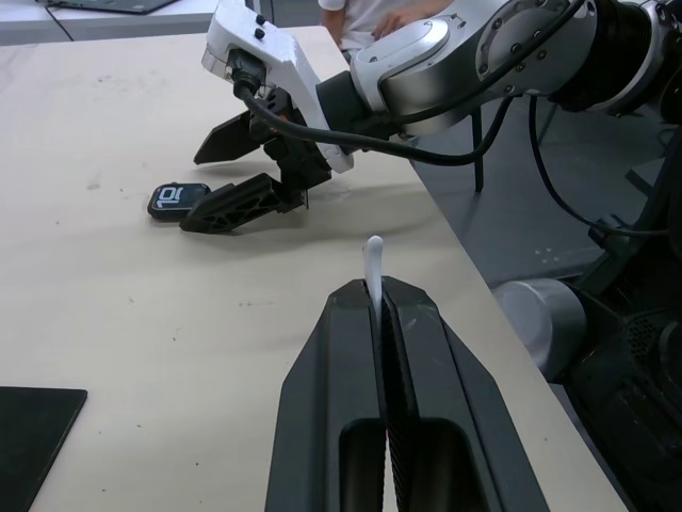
Q: Quick one: depth of the surface at (x=544, y=350) in m? No need to be exact. Number only.
A: 0.38
Q: distance from camera to the slim white strap near (x=373, y=260) in m? No need to be exact. Number only.
A: 0.09
Q: Estimate the distance from the camera to the surface at (x=100, y=489). I need it in m. No need to be exact. Number only.
A: 0.17
